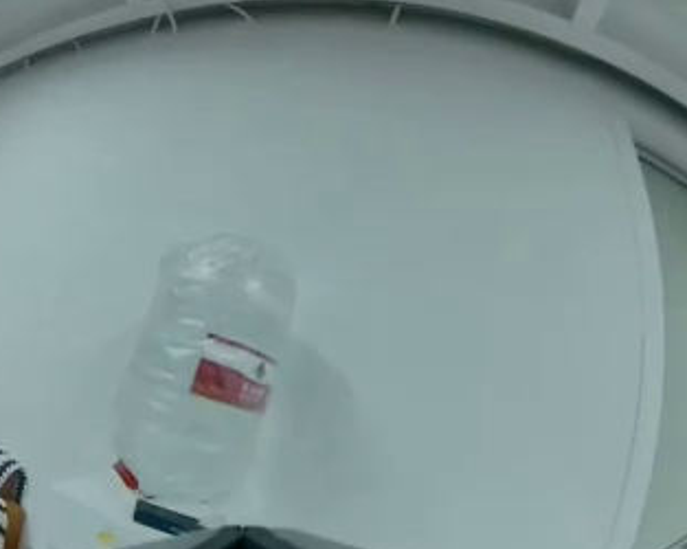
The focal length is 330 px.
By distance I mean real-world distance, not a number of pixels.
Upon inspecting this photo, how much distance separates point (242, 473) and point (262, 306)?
317 mm

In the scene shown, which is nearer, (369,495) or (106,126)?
(369,495)

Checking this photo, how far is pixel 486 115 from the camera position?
3.726ft

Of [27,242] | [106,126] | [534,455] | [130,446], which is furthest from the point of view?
[106,126]

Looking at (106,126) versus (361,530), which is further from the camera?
(106,126)

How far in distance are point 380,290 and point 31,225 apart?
125.9cm

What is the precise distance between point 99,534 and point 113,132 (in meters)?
1.384

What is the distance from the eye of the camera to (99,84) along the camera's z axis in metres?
1.296

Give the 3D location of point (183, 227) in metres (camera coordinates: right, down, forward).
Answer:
(-0.450, -0.155, 0.901)

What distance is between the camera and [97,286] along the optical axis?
2.663ft

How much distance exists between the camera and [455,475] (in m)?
0.647

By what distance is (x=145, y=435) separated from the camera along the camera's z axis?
0.400 meters

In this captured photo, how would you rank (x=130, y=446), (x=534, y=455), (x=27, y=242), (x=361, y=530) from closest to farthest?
(x=130, y=446), (x=361, y=530), (x=534, y=455), (x=27, y=242)

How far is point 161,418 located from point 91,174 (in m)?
1.076

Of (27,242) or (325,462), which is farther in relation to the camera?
(27,242)

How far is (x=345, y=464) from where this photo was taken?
64.0cm

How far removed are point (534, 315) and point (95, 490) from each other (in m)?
1.022

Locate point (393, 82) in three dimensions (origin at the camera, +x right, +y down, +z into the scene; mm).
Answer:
(199, -679, 1193)

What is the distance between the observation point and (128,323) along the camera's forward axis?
0.762 metres

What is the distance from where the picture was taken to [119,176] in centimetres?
100.3

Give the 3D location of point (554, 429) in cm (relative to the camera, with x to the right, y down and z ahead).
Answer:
(51.8, 32.6, 70.7)

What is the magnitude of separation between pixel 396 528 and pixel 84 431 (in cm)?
82.5

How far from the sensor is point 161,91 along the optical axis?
1215 millimetres
